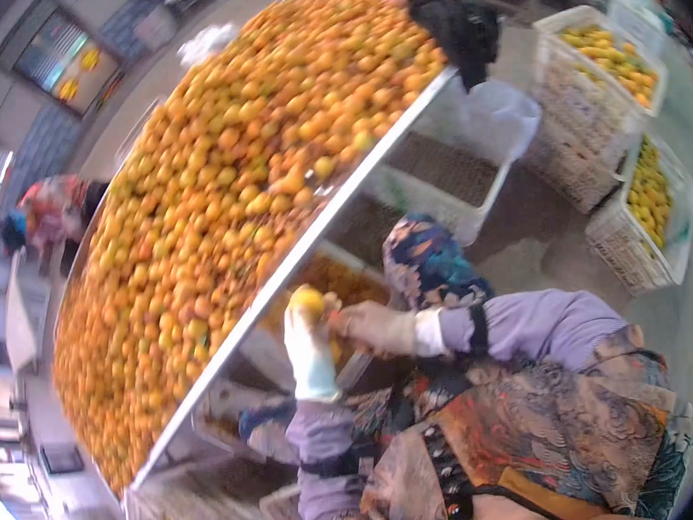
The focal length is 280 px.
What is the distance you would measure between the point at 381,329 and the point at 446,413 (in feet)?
0.450

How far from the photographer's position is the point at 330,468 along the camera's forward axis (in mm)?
308

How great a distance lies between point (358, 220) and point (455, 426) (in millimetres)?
781

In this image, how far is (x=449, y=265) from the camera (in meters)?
0.417

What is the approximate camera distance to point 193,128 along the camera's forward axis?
0.544 meters

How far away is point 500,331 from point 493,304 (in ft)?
0.115

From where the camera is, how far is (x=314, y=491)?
27.8cm

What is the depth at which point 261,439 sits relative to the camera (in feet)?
1.338

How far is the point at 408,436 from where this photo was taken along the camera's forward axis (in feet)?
0.909

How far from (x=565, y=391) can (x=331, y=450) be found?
0.297 metres

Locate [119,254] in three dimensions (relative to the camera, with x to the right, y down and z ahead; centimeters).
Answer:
(-60.8, -1.6, 57.1)

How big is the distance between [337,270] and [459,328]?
0.498 m

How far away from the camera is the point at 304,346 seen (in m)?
0.356

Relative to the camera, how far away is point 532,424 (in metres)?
0.181

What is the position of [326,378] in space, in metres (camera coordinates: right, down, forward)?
(-0.027, 0.160, 0.354)

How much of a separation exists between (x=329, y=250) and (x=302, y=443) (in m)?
0.456

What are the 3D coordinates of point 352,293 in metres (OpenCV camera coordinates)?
(0.016, 0.088, 0.727)

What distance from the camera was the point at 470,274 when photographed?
1.397ft
